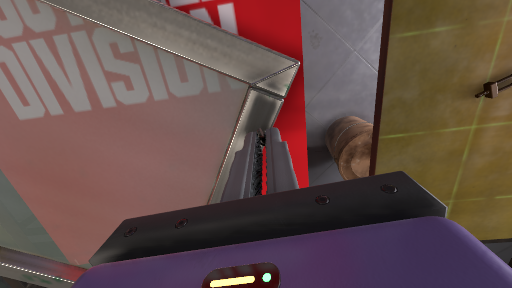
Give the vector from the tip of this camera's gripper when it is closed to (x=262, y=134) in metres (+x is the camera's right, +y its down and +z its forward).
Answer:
(-0.002, -0.007, -0.005)

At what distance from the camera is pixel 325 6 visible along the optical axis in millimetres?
986

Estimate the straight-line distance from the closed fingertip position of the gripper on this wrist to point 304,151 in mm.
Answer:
76

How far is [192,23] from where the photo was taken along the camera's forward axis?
16.9 centimetres

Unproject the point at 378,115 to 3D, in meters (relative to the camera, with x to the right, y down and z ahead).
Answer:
(0.140, -0.033, 0.228)

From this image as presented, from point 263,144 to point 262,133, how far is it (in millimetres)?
12

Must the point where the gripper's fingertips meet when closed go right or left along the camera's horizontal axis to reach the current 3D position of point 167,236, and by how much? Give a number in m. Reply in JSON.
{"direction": "left", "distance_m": 0.038}

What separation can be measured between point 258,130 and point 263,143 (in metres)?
0.018

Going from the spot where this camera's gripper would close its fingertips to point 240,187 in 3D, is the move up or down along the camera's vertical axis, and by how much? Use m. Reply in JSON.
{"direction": "down", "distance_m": 0.024}

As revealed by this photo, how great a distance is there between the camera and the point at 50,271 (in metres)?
0.321

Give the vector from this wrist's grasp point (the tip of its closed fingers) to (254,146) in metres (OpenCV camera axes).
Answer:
(-0.009, 0.004, -0.036)

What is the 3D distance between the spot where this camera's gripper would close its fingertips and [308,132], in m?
1.114

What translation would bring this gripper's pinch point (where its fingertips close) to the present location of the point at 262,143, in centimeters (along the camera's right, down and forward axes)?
(-0.1, 0.2, 0.3)

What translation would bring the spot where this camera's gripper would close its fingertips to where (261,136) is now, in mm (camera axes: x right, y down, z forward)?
(-3, -5, -7)

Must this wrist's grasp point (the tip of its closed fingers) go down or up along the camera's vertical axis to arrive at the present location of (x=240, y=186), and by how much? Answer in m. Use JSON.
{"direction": "down", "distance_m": 0.024}

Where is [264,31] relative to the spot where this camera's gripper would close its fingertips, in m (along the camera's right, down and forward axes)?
(0.001, -0.107, 0.008)

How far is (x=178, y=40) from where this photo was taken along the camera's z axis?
6.87 inches

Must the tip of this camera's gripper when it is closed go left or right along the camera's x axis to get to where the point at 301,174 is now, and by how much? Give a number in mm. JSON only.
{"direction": "right", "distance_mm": 50}

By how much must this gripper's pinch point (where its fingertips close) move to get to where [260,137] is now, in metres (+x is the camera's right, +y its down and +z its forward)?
(-0.003, -0.004, 0.001)
